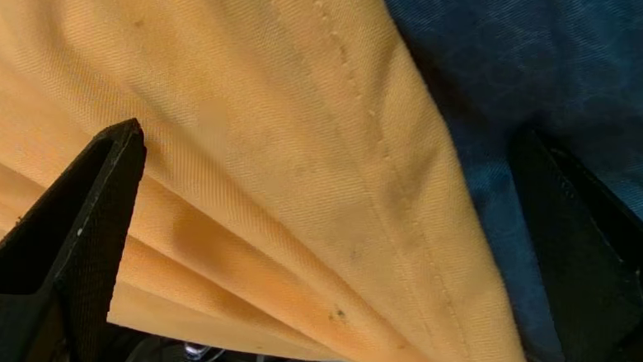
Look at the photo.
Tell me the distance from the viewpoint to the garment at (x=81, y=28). It's roughly 11.0 centimeters from the lens.
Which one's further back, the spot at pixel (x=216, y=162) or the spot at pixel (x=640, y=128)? The spot at pixel (x=216, y=162), it's more distant.
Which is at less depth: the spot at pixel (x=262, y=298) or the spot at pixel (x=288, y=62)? The spot at pixel (x=288, y=62) is the nearer one.
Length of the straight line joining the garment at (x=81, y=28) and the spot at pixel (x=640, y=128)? Approximately 10.8 centimeters.
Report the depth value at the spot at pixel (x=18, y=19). 11.0 centimeters.
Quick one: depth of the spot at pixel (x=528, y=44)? Around 8.7 centimeters.
